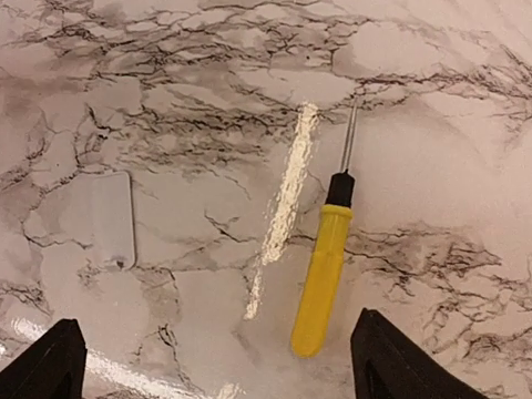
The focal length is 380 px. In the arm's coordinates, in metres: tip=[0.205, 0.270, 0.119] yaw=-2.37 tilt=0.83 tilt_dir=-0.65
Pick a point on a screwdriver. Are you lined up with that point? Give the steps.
Screwdriver: at (336, 213)
Spot straight below the gripper: (249, 306)
Error right in the picture ≈ 0.047 m
Error up in the picture ≈ 0.047 m
Picture right, in the arm's axes = (cos(yaw), sin(yaw)) = (cos(-2.37), sin(-2.37)) = (-0.717, -0.697)
Picture up, in the arm's axes = (-sin(yaw), cos(yaw)) = (0.697, -0.717)
Move = error right · picture right + error up · picture up = 0.047 · (-0.717, -0.697) + 0.047 · (0.697, -0.717) = (-0.001, -0.066) m
New position = tip + move = (0.205, 0.270) + (-0.001, -0.066) = (0.204, 0.204) m
Distance to move = √((-0.001)² + (-0.066)²) = 0.066 m
Lined up (within 0.02 m)? 0.066 ≥ 0.02, so no
